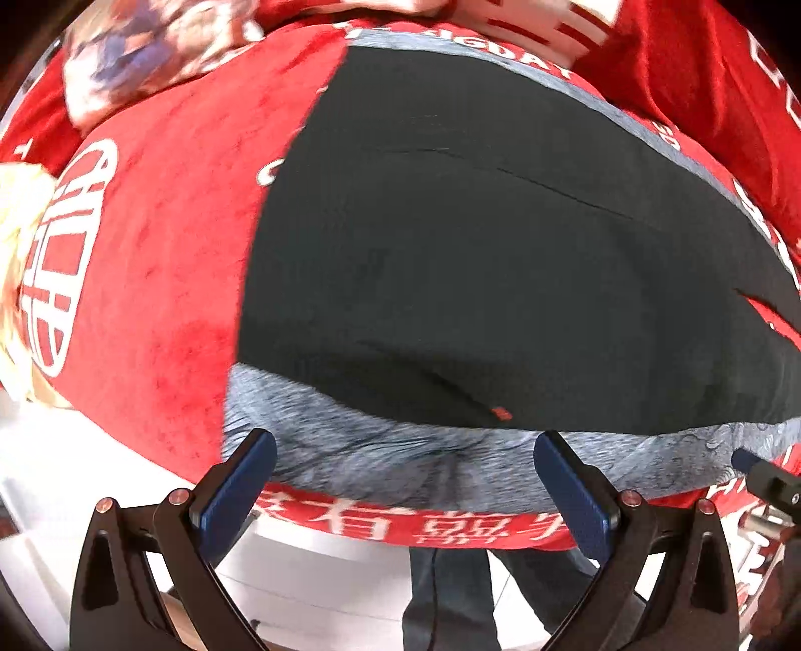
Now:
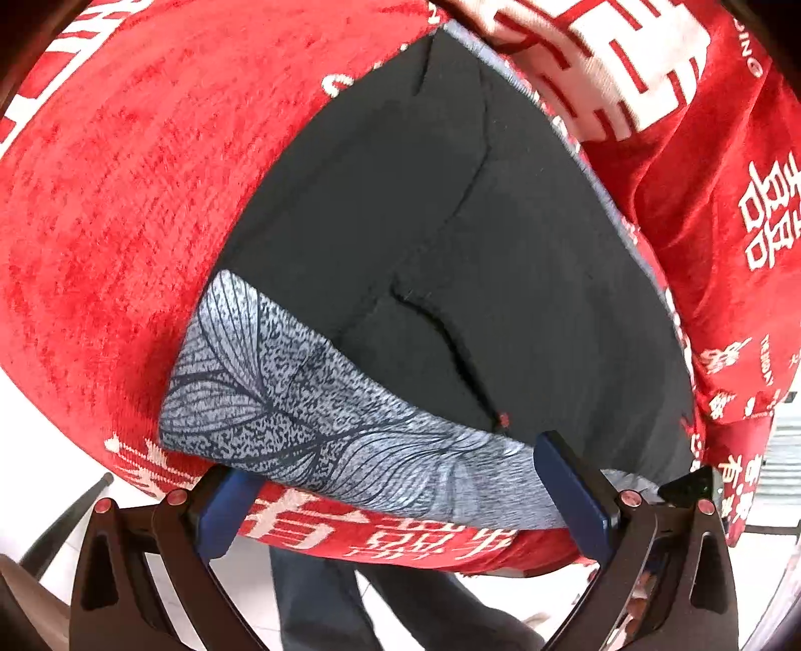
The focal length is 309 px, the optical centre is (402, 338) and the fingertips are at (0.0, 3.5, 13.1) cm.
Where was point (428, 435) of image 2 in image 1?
[413, 441]
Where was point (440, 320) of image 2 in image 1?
[389, 350]
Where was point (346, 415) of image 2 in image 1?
[340, 435]
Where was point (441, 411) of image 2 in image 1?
[421, 419]
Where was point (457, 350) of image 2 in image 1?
[420, 367]
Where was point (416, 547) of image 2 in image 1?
[476, 532]
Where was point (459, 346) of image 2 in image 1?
[420, 363]
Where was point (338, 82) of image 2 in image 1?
[273, 169]
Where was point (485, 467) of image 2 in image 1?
[490, 461]
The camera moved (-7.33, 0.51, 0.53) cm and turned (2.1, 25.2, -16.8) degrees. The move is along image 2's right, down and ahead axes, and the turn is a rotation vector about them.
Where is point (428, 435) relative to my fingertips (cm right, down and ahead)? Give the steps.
Match in image 1: (413, 441)
Lens distortion: small
Corrected for the turn = (413, 441) rotated by (-2.1, -25.2, 16.8) degrees = (233, 443)
Disparity in x = 233 - 428 = -195 px
Pixels from centre = 233 - 402 = -169 px
Depth = (focal length * move right - pixels from centre * move ahead) / disparity = (309 * (-7.33) - (-169) * 0.53) / (-195) = (-2264.97 - (-89.57)) / (-195) = -2175.4 / (-195) = 11.2 cm
Right of the camera = (x - centre x) * depth / focal length = (428 - 402) * 11.2 / 309 = 0.9 cm
Down from the camera = (y - centre y) * depth / focal length = (435 - 338) * 11.2 / 309 = 3.5 cm
Offset = (right, down, depth) - fingertips = (0.9, 3.5, 11.2) - (0.0, 3.5, 13.1) = (0.9, 0.0, -1.9) cm
Would closing now pinch that exact spot? yes
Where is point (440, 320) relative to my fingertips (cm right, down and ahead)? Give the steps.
Match in image 1: (389, 350)
Lens distortion: small
Corrected for the turn = (389, 350) rotated by (-2.1, -25.2, 16.8) degrees = (237, 337)
Disparity in x = 237 - 440 = -203 px
Pixels from centre = 237 - 402 = -165 px
Depth = (focal length * move right - pixels from centre * move ahead) / disparity = (309 * (-7.33) - (-165) * 0.53) / (-203) = (-2264.97 - (-87.45)) / (-203) = -2177.52 / (-203) = 10.7 cm
Right of the camera = (x - centre x) * depth / focal length = (440 - 402) * 10.7 / 309 = 1.3 cm
Down from the camera = (y - centre y) * depth / focal length = (320 - 338) * 10.7 / 309 = -0.6 cm
Offset = (right, down, depth) - fingertips = (1.3, -0.6, 10.7) - (0.0, 3.5, 13.1) = (1.3, -4.1, -2.4) cm
Would closing now pinch that exact spot? no
